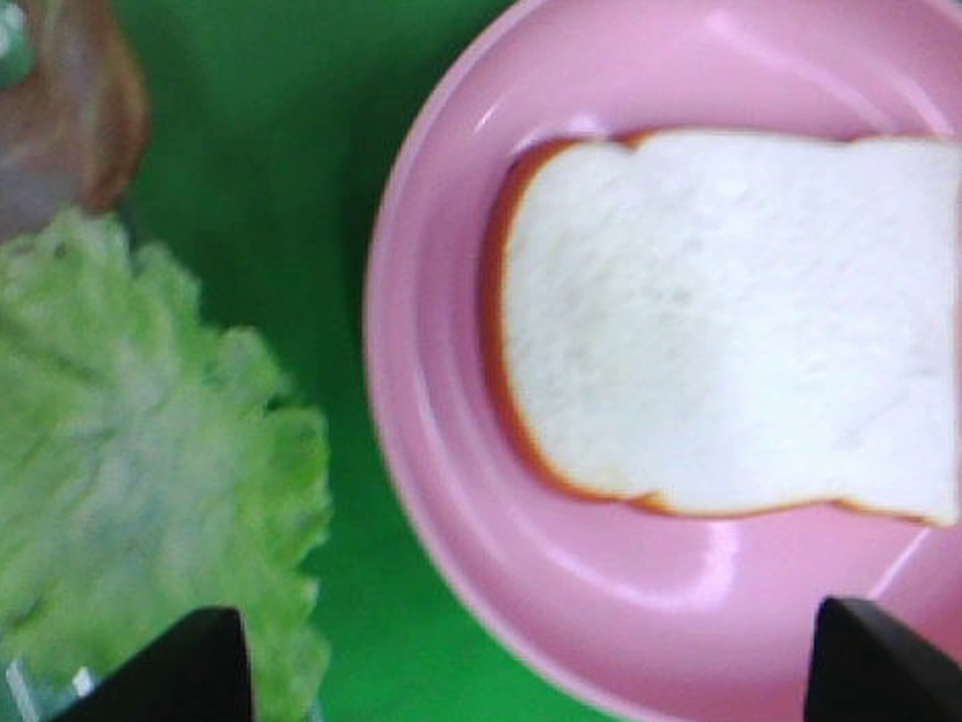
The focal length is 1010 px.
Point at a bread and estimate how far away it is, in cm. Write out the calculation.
Location: (720, 307)
Edge pixels: (484, 315), (954, 331)
Span in pixels = sqrt((954 - 484)^2 + (331 - 315)^2) = 470 px
Actual span ≈ 12.4 cm
Distance from the camera = focal length * actual span / span in pixels = 1010 * 12.4 / 470 = 26.6 cm
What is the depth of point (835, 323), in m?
0.259
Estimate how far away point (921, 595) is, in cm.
29.0
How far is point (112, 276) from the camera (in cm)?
19.4
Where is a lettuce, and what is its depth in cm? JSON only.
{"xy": [112, 457], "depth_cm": 21.6}
